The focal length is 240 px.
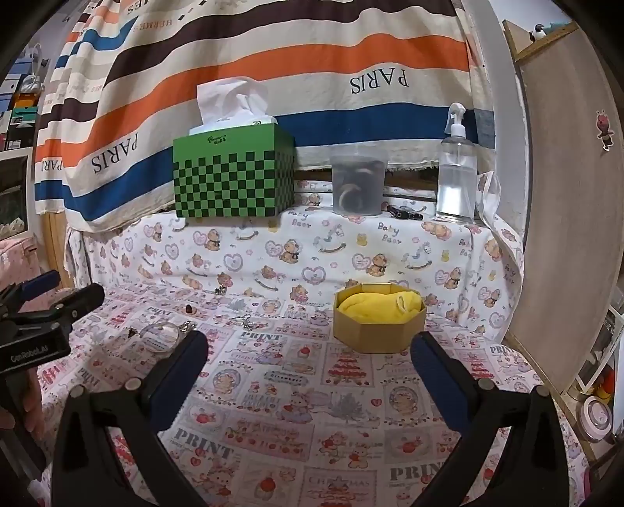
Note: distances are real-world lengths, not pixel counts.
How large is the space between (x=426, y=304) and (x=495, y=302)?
14.1 cm

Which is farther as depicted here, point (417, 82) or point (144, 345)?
point (417, 82)

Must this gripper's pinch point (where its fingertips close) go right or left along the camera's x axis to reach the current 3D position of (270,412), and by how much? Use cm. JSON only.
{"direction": "left", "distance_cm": 3.6}

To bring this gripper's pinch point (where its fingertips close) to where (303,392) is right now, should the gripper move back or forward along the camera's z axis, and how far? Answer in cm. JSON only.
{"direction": "forward", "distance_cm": 7.1}

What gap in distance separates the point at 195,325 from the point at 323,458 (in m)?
0.24

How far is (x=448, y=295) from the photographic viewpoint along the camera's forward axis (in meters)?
0.33

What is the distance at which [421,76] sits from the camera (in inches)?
11.19

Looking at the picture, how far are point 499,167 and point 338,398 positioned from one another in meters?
0.41

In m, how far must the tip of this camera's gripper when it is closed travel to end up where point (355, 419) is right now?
0.11

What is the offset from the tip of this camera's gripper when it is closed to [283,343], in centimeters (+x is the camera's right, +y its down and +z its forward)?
(-3.3, 5.9, 14.3)

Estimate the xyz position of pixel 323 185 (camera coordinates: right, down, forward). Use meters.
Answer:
(0.025, -0.142, 0.418)

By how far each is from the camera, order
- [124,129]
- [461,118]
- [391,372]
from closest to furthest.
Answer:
[391,372] → [461,118] → [124,129]

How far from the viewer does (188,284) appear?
0.41 metres

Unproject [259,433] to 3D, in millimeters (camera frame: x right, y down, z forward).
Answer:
(-41, 137, 153)

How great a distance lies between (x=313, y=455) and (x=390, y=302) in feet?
0.76

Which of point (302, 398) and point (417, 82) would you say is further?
point (417, 82)

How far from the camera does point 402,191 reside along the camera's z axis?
399 mm

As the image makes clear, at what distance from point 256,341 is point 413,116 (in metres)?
0.41

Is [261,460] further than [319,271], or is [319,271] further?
[319,271]

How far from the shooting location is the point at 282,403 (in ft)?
0.61

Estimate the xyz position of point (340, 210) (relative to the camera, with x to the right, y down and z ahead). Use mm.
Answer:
(45, -78, 349)

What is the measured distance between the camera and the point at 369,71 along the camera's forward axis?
300 mm

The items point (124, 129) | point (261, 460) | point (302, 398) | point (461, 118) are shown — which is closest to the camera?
point (261, 460)

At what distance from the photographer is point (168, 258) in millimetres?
389

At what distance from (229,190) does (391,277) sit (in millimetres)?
266

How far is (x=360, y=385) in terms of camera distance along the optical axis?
209mm

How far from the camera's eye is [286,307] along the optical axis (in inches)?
13.93
